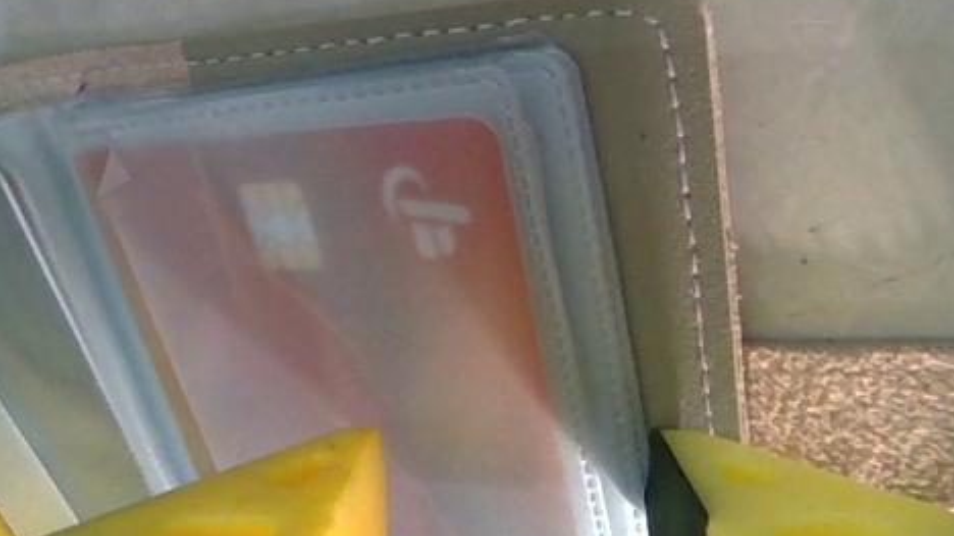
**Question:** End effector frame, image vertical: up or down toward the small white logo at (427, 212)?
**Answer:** Up.

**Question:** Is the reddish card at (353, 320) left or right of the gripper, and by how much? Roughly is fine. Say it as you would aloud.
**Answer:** Two centimetres left.

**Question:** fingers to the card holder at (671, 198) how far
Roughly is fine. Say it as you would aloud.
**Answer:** Four centimetres.

